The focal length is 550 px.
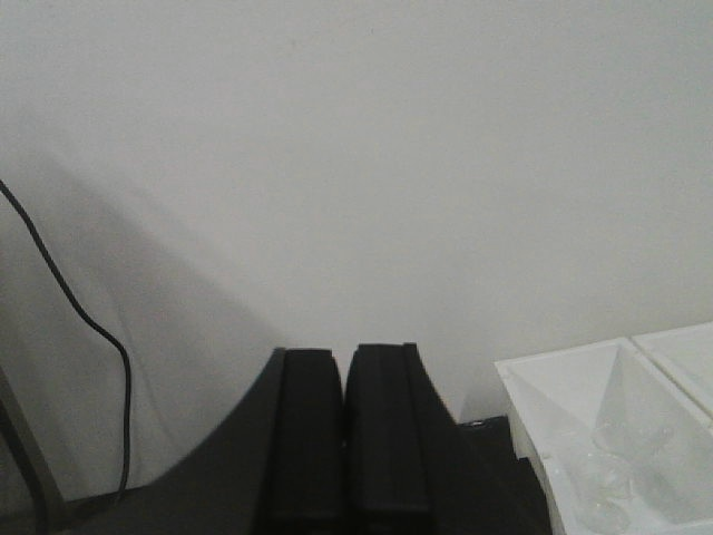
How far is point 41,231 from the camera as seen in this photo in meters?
0.693

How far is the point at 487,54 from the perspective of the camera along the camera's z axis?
62.7cm

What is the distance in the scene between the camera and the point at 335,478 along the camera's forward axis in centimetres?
7.9

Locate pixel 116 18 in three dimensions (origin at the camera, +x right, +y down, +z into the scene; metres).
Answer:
(-0.264, -0.254, 0.627)

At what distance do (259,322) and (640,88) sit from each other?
0.535 m

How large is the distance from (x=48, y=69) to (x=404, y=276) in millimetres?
489

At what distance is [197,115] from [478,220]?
0.361 meters

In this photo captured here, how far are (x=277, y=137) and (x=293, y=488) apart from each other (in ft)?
2.000

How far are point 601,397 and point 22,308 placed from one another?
72.3cm

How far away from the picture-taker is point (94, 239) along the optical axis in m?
0.695

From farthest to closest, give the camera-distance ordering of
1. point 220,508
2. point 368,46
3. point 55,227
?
point 55,227 → point 368,46 → point 220,508

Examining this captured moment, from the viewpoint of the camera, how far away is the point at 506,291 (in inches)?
27.68

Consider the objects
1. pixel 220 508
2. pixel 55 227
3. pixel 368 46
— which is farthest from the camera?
pixel 55 227

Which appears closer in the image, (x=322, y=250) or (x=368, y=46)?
(x=368, y=46)

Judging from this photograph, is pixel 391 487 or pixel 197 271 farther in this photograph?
pixel 197 271

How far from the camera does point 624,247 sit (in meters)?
0.685

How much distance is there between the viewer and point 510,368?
662 millimetres

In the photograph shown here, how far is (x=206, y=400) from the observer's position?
2.478ft

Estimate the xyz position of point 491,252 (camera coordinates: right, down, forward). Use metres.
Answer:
(0.177, 0.012, 0.690)

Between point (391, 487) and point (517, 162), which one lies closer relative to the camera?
point (391, 487)

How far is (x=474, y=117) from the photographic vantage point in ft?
2.121

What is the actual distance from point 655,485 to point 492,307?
255mm

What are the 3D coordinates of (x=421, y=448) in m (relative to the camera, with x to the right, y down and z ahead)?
(0.011, 0.031, 0.083)
